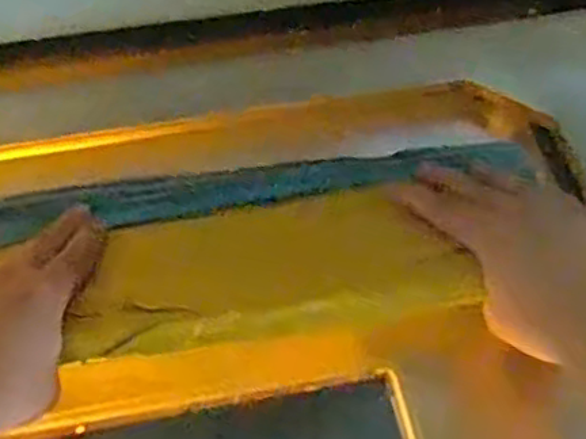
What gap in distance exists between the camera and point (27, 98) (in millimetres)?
626

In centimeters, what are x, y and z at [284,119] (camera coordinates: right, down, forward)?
(-0.6, -7.0, 57.6)

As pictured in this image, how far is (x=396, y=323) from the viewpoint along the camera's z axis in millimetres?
485

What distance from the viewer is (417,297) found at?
0.484 m

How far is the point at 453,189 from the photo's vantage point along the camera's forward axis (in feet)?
1.727

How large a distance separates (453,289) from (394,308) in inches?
1.48

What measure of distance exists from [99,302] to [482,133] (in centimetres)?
30.9

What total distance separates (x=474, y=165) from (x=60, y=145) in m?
0.276

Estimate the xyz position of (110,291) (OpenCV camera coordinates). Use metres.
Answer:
(-0.103, 0.041, 0.456)

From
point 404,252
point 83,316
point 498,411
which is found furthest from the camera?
point 498,411

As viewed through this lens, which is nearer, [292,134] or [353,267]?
[353,267]

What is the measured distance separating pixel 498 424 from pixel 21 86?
42.7 cm

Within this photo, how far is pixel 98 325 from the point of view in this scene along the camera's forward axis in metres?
0.447

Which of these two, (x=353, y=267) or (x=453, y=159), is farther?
(x=453, y=159)

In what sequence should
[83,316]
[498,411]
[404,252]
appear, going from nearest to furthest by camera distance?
[83,316], [404,252], [498,411]

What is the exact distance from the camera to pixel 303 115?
22.84 inches

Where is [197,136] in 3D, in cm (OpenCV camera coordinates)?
(-6.6, -5.8, 56.5)

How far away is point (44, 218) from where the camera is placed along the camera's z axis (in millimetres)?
506

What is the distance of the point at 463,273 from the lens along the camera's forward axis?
488 mm

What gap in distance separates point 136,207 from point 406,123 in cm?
21.1

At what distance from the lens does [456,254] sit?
494 millimetres

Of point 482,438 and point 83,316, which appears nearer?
point 83,316

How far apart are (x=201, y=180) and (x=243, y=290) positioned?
0.102 meters
